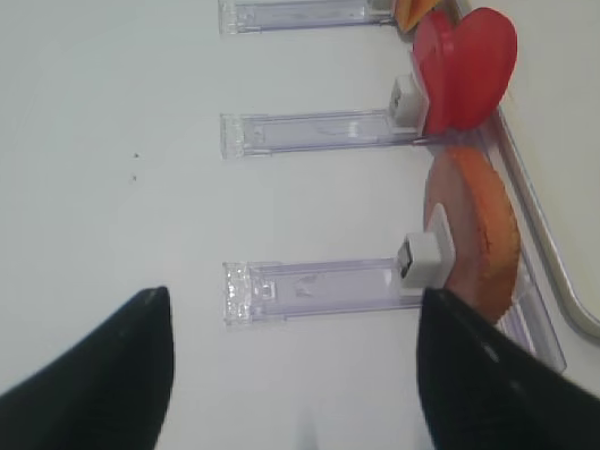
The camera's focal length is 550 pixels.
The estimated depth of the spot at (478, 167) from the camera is 27.7 cm.
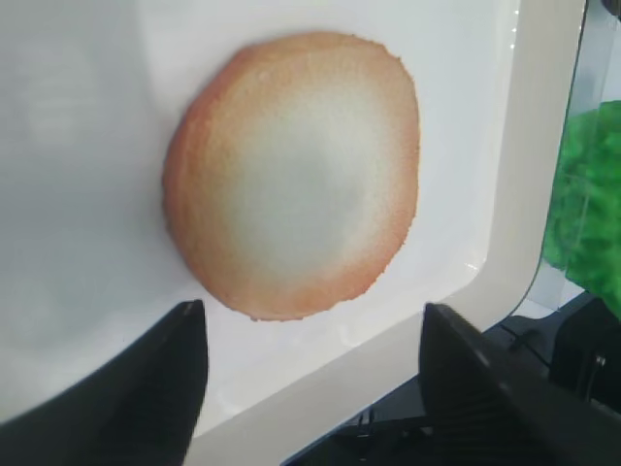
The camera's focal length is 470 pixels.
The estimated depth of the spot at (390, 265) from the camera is 21.5 cm.
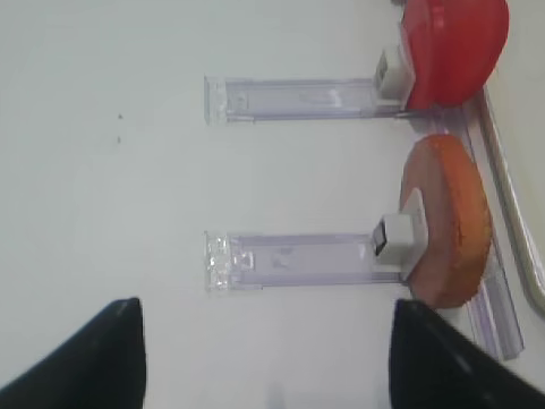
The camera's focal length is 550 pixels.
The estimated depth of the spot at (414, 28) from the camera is 37.9 cm.
